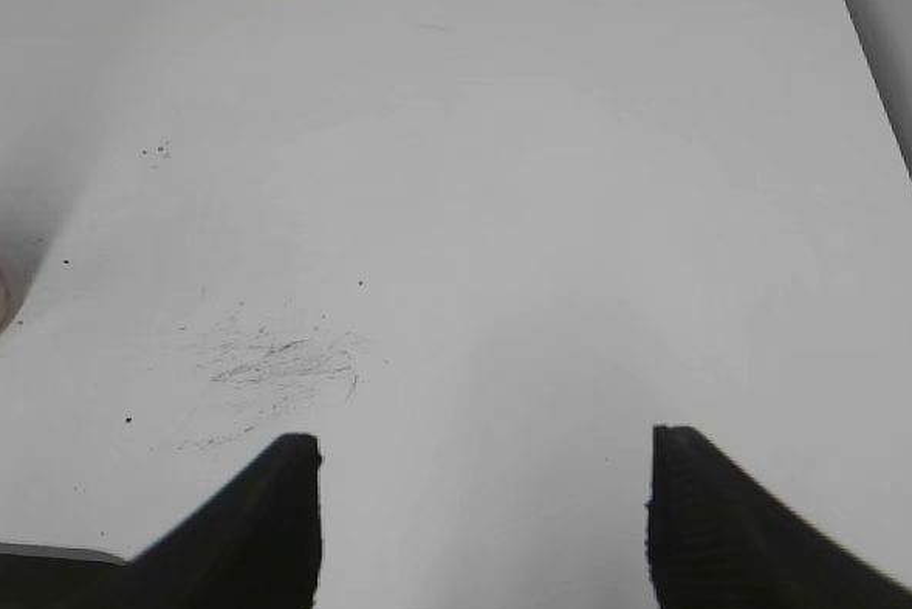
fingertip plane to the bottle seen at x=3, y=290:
283 millimeters
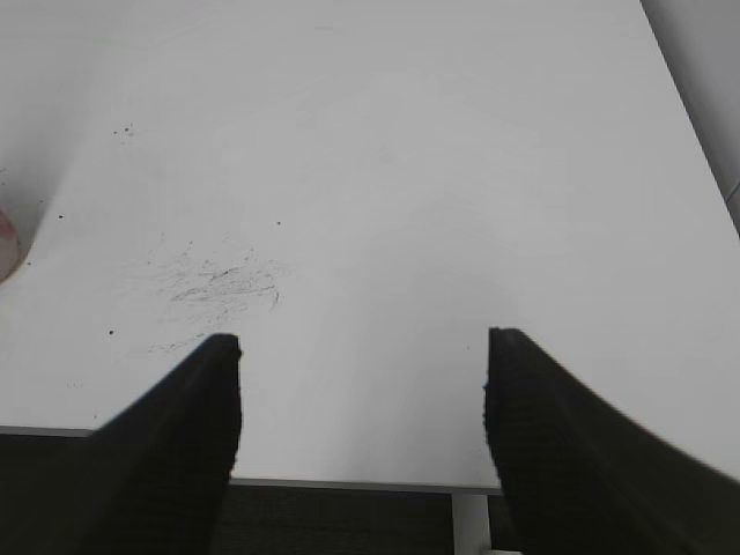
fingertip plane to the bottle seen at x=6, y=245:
274 millimeters
